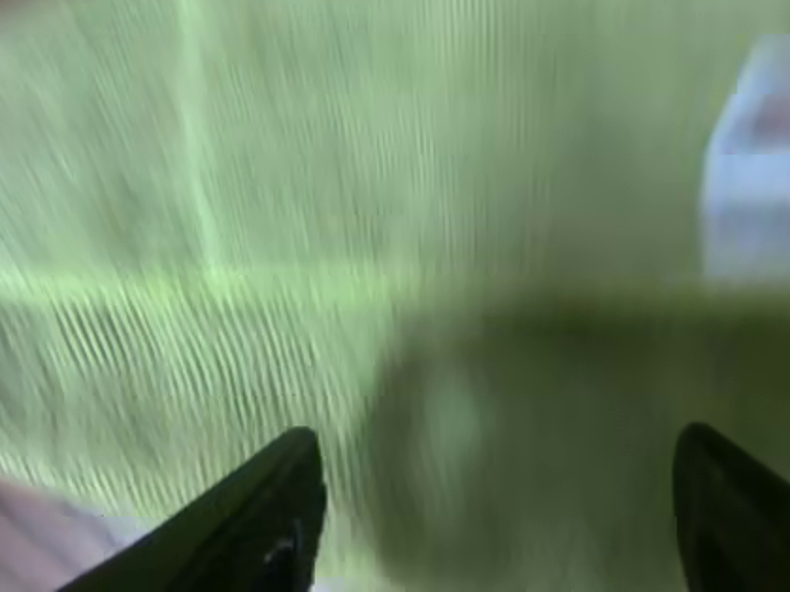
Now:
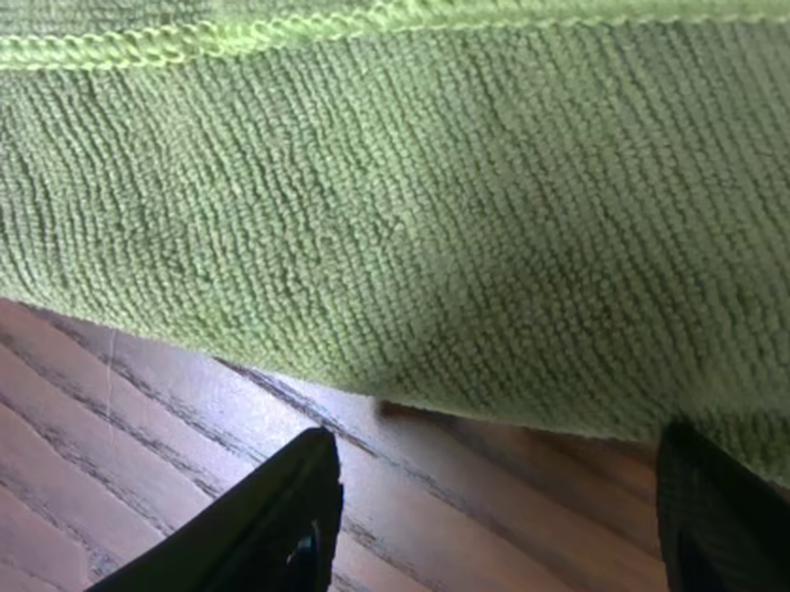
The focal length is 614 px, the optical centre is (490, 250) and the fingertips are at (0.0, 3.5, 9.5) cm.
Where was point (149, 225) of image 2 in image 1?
[142, 431]
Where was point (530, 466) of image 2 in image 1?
out of view
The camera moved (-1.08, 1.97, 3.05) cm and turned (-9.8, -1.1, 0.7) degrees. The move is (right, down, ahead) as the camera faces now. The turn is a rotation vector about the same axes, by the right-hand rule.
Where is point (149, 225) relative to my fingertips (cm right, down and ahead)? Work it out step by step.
In image 1: (142, 431)
Lens distortion: small
With the camera's turn undone = (142, 431) rotated by (9.8, 1.1, -0.7) degrees = (171, 324)
Parallax in y = 324 − 225 = 99 px
Pixels from centre = 324 − 250 = 74 px
Depth = (focal length × move down − pixels from centre × move ahead) / parallax = (614 × 1.97 − 74 × 3.05) / 99 = (1209.58 − 225.7) / 99 = 983.88 / 99 = 9.9 cm
Right of the camera = (x − centre x) × depth / focal length = (149 − 490) × 9.9 / 614 = -5.5 cm
Down from the camera = (y − centre y) × depth / focal length = (225 − 250) × 9.9 / 614 = -0.4 cm
Offset = (right, down, depth) − fingertips = (-5.5, -0.4, 9.9) − (0.0, 3.5, 9.5) = (-5.5, -3.9, 0.4) cm
Between the fingers? no
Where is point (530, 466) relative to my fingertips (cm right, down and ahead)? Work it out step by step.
In image 1: out of view, so can't triangulate
Depth ≈ 10.8 cm
Right of the camera = (x − centre x) × depth / focal length = (530 − 490) × 10.8 / 614 = 0.7 cm
Down from the camera = (y − centre y) × depth / focal length = (466 − 250) × 10.8 / 614 = 3.8 cm
Offset = (right, down, depth) − fingertips = (0.7, 3.8, 10.8) − (0.0, 3.5, 9.5) = (0.7, 0.3, 1.3) cm
Between the fingers? maybe
